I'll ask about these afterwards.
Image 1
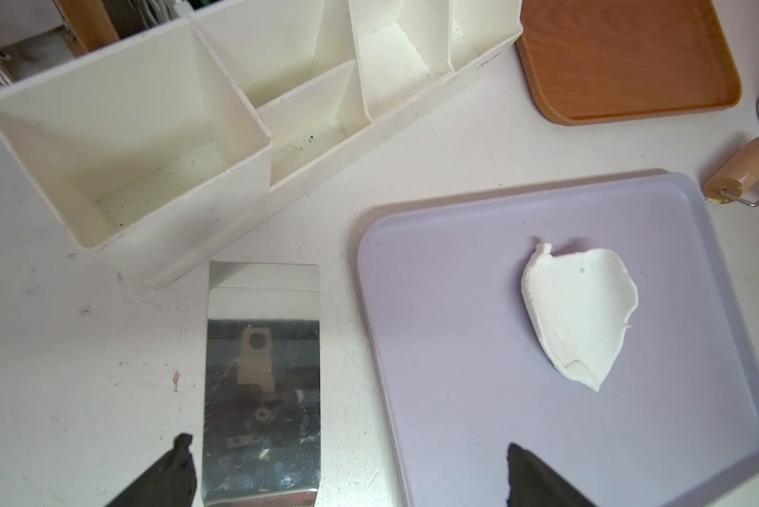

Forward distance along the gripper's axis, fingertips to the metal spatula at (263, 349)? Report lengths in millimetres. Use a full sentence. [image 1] The approach-axis offset between the TCP and the metal spatula at (263, 349) is 109 mm.
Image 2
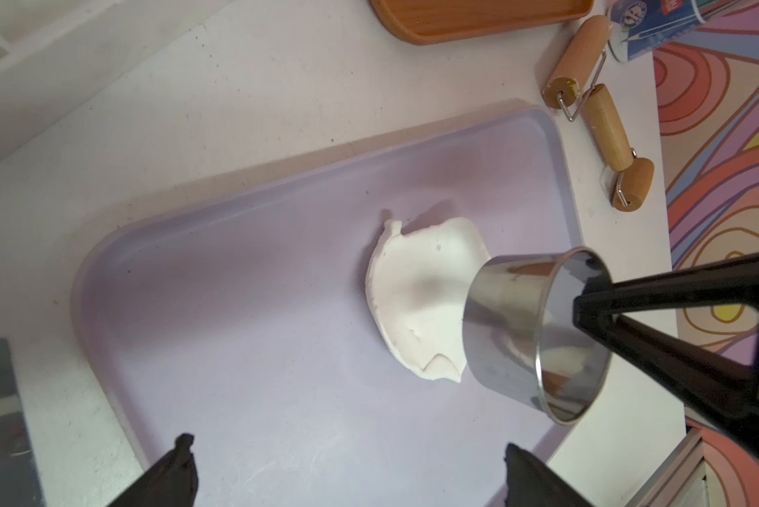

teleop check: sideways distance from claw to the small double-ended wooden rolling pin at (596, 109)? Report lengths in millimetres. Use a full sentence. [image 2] The lateral shift required before the jaws line up with the small double-ended wooden rolling pin at (596, 109) is 254 mm to the right.
